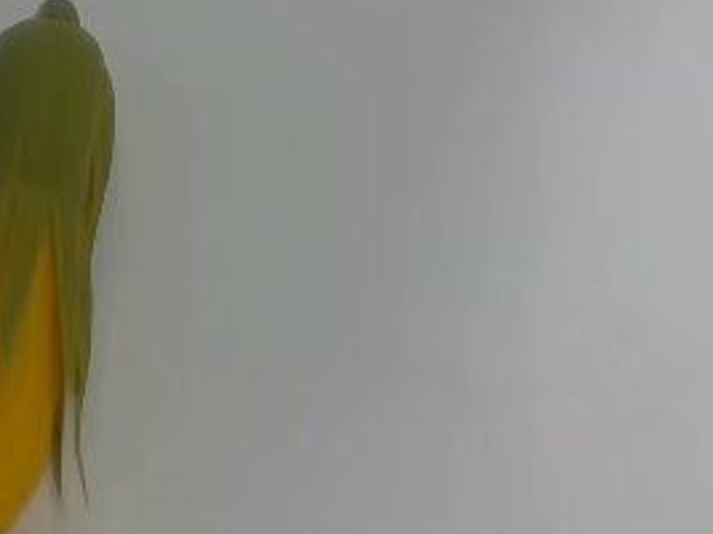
How far does point <455, 105> lie from the point of view of this shot in cm?
=> approx. 53.2cm
What's the spatial distance between point <540, 217> and point <580, 292> in cm?
=> approx. 3.0cm
For this image, determine the depth of point <650, 521>. In cm, please.
=> approx. 43.8cm
How far is point <551, 319> from me, looking through this camera in cm?
=> approx. 47.9cm
Say the depth of point <25, 25>. In cm, please.
=> approx. 49.8cm
